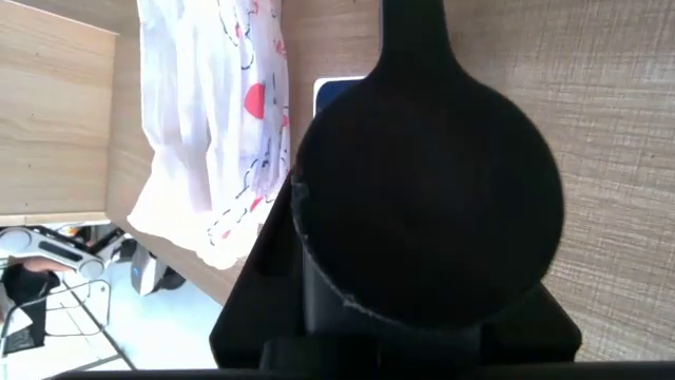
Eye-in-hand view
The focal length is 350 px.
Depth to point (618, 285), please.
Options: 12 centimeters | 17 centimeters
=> 17 centimeters
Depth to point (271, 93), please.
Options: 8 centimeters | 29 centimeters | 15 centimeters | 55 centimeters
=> 29 centimeters
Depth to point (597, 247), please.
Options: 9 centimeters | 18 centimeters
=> 18 centimeters
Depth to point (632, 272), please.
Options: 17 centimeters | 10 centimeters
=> 17 centimeters
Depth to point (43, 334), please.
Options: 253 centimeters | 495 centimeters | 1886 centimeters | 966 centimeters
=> 253 centimeters
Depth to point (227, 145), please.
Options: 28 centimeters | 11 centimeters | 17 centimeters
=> 28 centimeters
